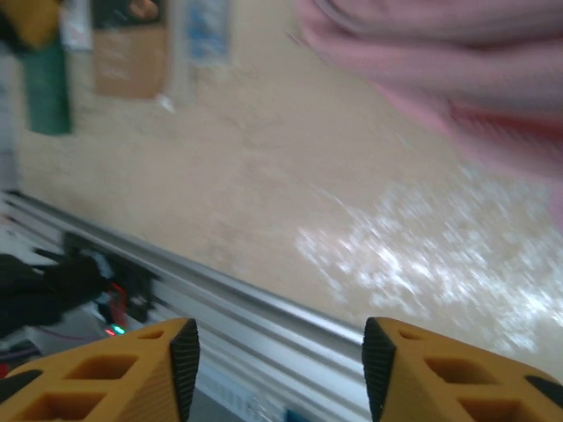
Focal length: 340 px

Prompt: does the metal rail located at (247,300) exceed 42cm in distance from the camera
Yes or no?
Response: no

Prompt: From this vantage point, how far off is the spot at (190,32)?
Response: 29.9cm

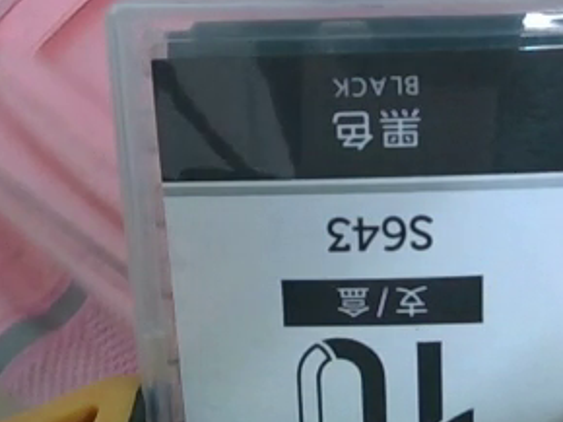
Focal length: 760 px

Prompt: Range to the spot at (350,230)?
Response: 7.3cm

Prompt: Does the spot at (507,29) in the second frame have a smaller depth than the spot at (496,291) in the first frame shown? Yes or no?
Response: yes

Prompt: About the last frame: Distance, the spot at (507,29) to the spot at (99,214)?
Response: 20.2cm

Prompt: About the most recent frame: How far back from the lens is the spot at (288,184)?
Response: 7.3cm

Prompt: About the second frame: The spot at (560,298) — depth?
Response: 7.3cm

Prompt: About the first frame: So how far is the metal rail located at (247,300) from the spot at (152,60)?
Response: 23.9cm

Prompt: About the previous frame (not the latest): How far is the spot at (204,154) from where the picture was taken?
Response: 31.8cm

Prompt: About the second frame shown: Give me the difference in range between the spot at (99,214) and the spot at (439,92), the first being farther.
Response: 18.4cm

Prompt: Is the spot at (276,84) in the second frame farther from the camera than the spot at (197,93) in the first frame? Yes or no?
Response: no

